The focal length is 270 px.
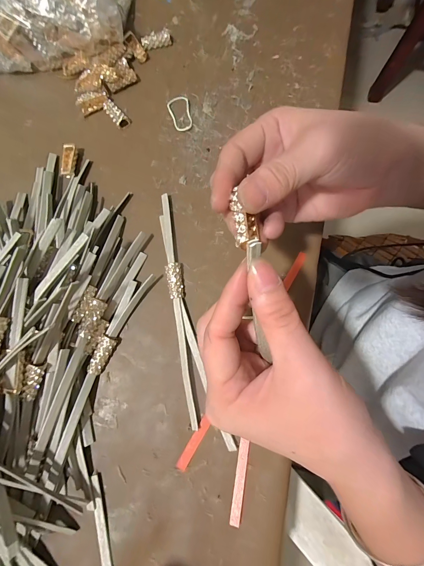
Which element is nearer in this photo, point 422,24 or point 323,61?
point 323,61

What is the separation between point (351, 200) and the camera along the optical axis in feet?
0.596

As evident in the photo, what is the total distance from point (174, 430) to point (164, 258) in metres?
0.163

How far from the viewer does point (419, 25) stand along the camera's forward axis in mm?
860

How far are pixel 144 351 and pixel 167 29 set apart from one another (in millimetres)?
394

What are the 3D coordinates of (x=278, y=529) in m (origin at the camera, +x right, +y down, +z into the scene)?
(0.055, 0.204, 0.223)

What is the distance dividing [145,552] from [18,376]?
17.9 centimetres

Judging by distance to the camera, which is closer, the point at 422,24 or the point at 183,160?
the point at 183,160

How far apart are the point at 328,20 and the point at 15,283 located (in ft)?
1.501

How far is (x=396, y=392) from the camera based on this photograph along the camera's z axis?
0.257 metres

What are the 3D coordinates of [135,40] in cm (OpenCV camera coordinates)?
(-9.3, -29.4, 32.6)

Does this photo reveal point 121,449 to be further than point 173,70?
No

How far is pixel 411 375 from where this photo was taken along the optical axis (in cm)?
25.0

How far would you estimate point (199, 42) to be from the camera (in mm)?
337

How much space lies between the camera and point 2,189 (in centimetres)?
30.1

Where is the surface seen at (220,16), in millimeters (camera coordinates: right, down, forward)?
(11, -340, 343)

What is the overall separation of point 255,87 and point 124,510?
453 mm

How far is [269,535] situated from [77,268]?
282mm

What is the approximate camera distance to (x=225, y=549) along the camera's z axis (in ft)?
0.728

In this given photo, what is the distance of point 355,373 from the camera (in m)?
0.326

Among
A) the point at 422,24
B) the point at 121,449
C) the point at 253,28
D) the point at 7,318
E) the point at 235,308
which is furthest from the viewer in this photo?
the point at 422,24

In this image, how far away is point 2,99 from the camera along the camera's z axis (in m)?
0.322

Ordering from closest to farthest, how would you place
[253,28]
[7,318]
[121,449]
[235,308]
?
[235,308], [7,318], [121,449], [253,28]
